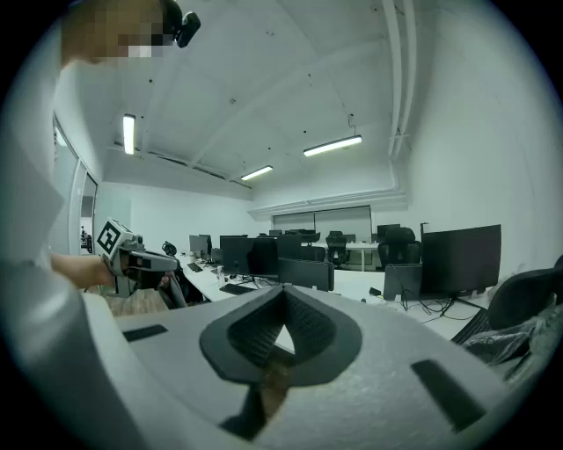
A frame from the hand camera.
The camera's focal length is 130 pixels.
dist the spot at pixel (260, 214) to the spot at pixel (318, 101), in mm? 4674 mm
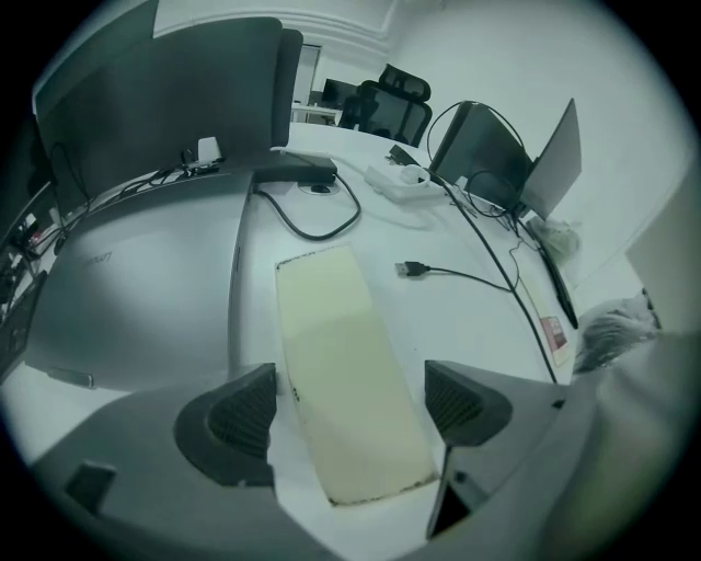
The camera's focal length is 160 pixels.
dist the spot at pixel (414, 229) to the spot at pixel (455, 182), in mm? 352 mm
